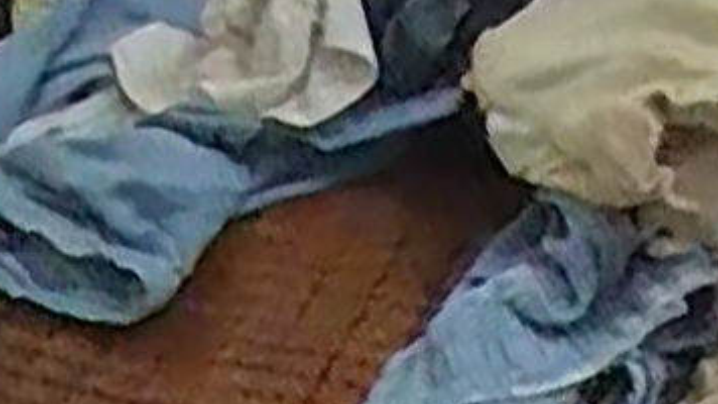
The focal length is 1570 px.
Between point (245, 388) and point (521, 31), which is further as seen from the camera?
point (521, 31)

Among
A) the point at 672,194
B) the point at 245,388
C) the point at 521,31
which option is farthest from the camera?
the point at 521,31

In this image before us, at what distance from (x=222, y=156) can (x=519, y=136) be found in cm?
18.4

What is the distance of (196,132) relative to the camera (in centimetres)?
85.6

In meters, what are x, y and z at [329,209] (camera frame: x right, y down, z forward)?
(-0.016, 0.004, 0.835)

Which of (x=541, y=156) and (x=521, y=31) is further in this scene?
(x=521, y=31)

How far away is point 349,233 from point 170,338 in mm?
118

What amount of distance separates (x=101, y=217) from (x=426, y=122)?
205 mm

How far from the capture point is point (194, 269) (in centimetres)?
76.7

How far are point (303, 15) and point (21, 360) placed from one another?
257mm

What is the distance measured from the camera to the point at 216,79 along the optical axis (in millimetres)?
874

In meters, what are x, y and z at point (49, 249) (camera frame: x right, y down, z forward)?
(-0.152, 0.023, 0.766)

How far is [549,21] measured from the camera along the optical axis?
0.819 meters

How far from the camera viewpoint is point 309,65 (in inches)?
33.34

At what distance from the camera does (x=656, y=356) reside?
66.5cm

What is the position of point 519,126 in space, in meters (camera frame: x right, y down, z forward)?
(0.075, -0.035, 0.731)

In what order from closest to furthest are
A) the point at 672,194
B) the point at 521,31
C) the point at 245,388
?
the point at 672,194, the point at 245,388, the point at 521,31

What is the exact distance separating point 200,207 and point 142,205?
40 mm

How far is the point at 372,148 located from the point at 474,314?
8.23 inches

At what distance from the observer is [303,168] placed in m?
0.850

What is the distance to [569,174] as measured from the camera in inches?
27.17

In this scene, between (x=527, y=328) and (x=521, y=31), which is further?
(x=521, y=31)

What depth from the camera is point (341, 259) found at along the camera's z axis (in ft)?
2.606
